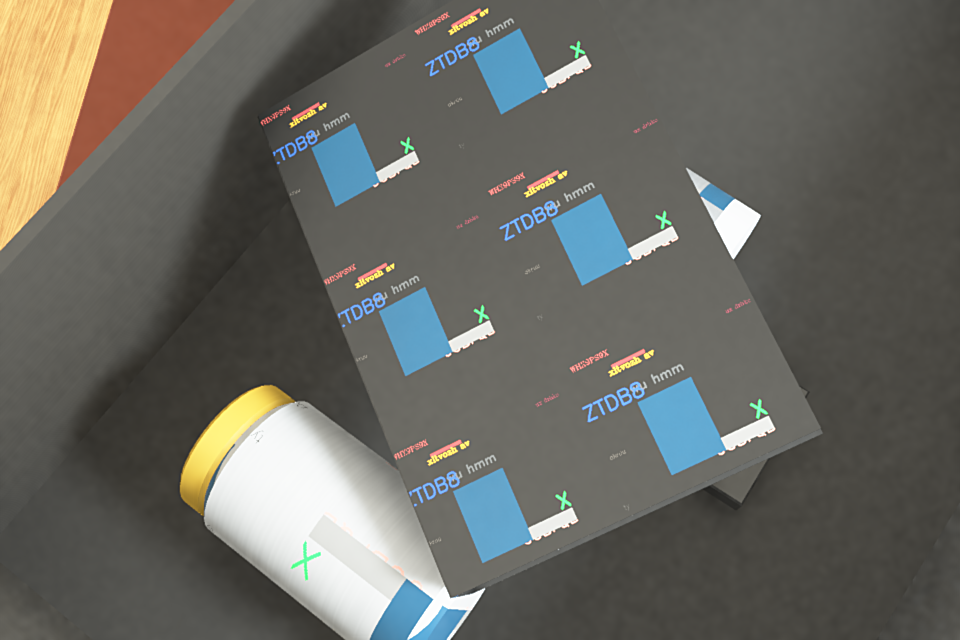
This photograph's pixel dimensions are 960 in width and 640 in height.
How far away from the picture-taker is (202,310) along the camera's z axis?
616mm

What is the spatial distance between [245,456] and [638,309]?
7.26 inches

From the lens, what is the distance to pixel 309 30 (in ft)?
1.771

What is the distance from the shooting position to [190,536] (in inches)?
22.72

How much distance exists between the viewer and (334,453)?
0.500 m

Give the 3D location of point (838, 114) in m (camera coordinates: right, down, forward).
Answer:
(0.207, -0.118, 0.651)

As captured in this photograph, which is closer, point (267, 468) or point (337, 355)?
point (267, 468)

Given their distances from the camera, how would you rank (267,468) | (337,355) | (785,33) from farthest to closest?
(785,33)
(337,355)
(267,468)

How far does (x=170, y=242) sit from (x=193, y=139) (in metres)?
0.062

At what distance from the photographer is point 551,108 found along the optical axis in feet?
1.532

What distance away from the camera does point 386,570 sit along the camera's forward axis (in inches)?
18.59

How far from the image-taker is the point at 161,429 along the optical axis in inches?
23.43

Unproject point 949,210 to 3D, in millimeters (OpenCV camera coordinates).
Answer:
(262, -61, 631)

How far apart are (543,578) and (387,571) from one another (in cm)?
12.3

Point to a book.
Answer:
(528, 283)

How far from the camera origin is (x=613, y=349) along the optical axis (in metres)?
0.442

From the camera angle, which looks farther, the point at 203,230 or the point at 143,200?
the point at 203,230

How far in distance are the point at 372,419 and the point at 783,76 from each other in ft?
1.020
